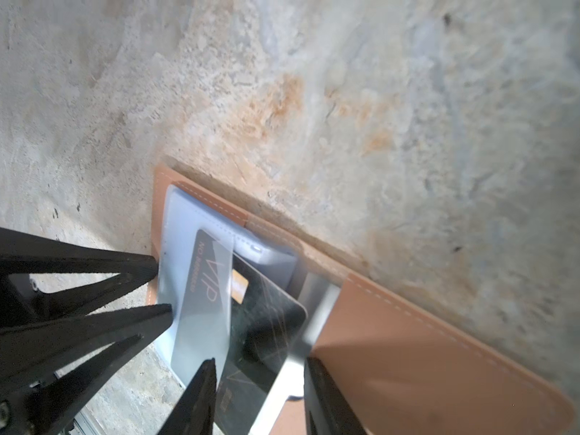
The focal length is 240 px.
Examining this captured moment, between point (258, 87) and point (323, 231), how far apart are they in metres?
0.06

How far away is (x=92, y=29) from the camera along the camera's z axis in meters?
0.14

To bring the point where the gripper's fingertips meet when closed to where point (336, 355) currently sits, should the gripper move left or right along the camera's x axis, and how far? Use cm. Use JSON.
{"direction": "right", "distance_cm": 2.8}

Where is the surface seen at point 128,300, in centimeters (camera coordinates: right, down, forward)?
(-12.0, 5.8, 16.6)

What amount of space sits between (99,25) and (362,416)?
22.2 centimetres

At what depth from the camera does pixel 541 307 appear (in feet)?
0.23

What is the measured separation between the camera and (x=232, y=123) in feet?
0.34

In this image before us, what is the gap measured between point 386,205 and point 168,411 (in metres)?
0.20

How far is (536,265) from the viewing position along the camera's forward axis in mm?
69

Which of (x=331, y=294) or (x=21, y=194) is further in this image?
(x=21, y=194)

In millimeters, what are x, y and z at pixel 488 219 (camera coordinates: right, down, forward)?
(52, 1, 72)

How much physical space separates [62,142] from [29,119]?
2.50 inches

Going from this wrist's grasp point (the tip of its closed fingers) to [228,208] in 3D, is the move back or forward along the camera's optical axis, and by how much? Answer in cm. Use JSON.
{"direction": "forward", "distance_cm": 1.8}

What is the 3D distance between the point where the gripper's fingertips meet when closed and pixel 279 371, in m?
0.02

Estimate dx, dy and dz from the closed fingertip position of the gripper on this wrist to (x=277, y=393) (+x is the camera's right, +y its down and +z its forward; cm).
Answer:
(0.5, 1.9, 1.5)

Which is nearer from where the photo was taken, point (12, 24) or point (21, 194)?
point (12, 24)

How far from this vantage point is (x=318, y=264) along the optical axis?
0.10 m

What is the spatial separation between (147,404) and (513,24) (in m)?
0.27

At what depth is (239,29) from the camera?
95 millimetres

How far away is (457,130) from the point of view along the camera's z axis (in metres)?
0.07

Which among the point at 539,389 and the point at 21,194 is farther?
the point at 21,194

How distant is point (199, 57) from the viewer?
10.5 cm

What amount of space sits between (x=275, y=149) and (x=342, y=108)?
0.03m

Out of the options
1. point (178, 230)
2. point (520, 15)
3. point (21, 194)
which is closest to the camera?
point (520, 15)

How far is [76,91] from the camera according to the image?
152mm

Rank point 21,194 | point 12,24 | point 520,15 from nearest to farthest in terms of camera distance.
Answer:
point 520,15 < point 12,24 < point 21,194

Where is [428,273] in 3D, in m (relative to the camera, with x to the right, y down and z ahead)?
(0.042, 0.016, 0.080)
